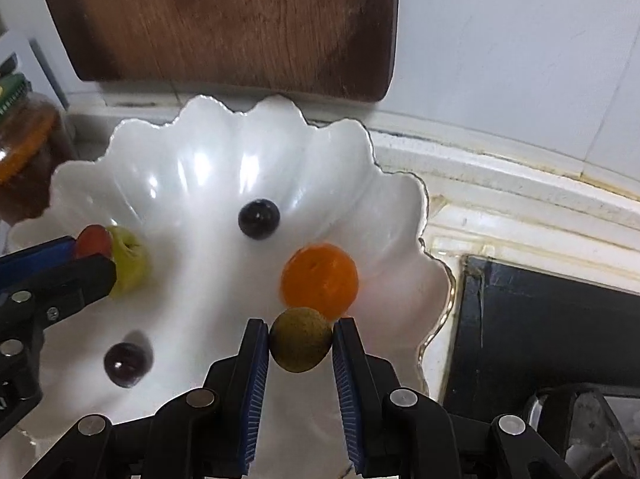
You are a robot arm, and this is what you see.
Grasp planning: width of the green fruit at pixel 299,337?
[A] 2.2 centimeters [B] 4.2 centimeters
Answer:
A
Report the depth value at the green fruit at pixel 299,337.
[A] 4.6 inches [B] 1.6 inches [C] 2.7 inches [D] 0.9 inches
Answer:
A
